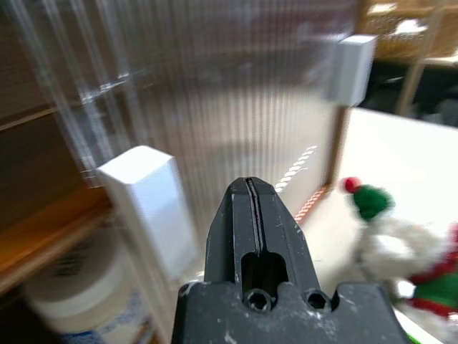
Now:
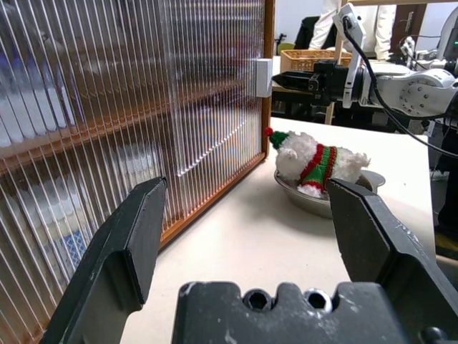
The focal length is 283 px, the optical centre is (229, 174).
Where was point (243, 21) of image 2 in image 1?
out of view
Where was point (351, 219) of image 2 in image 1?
on the gripper
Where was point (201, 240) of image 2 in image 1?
out of view
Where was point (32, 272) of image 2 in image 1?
out of view
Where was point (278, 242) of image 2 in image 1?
out of view
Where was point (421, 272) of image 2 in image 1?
on the gripper
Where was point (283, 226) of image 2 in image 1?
out of view
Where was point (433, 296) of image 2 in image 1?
on the gripper
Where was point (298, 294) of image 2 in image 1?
on the gripper
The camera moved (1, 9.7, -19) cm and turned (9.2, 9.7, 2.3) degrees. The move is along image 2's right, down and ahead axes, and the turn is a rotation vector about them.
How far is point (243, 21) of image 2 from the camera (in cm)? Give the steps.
Same point in image 1: out of view, so can't triangulate
Depth ≈ 39.1 cm
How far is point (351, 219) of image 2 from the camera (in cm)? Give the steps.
Same point in image 1: it moves with the camera, so can't triangulate
Depth ≈ 9.0 cm
